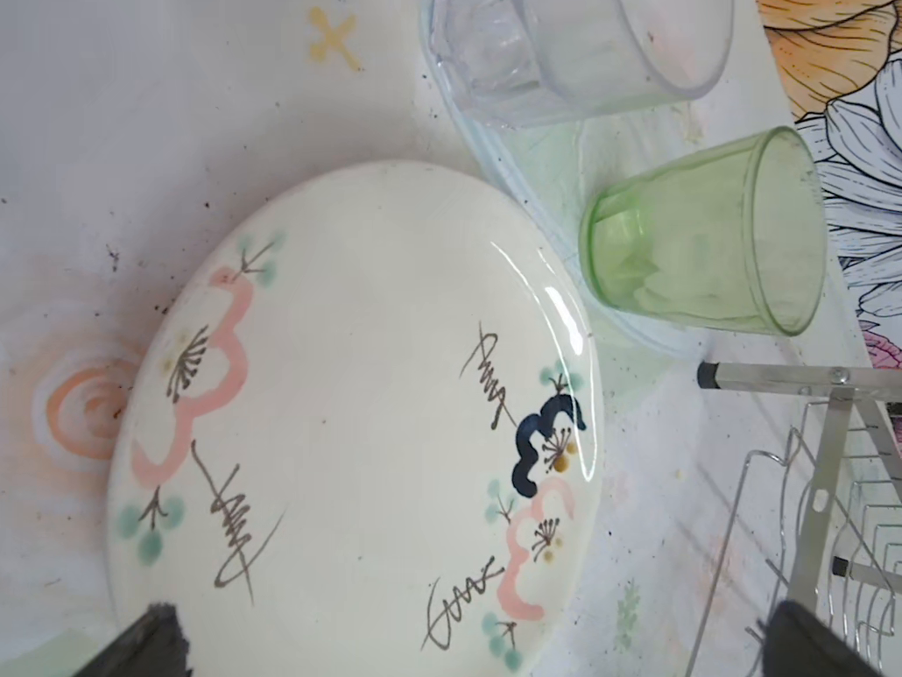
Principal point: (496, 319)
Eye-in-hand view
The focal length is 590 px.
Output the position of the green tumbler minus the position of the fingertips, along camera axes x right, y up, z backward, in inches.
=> [3.6, 3.1, -5.8]
